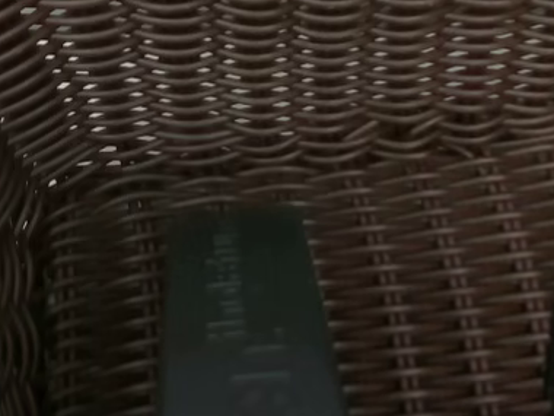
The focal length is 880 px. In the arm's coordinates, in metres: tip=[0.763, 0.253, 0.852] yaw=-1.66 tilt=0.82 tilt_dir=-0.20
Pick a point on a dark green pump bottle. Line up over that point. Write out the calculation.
Dark green pump bottle: at (238, 318)
Spot straight below the gripper: (233, 341)
Offset right in the image ≈ 0.002 m
Offset up in the image ≈ 0.005 m
Image right, in the arm's axes = (cos(yaw), sin(yaw)) = (cos(-1.66), sin(-1.66)) = (-0.089, -0.996)
Image up, in the arm's axes = (-sin(yaw), cos(yaw)) = (0.996, -0.089)
Move = offset right × image right + offset up × image up = 0.002 × (-0.089, -0.996) + 0.005 × (0.996, -0.089) = (0.005, -0.002) m
New position = tip + move = (0.763, 0.253) + (0.005, -0.002) = (0.768, 0.251) m
Distance to move = √(0.005² + (-0.002)²) = 0.005 m
Lined up before moving (within 0.02 m)? 0.005 < 0.02, so yes
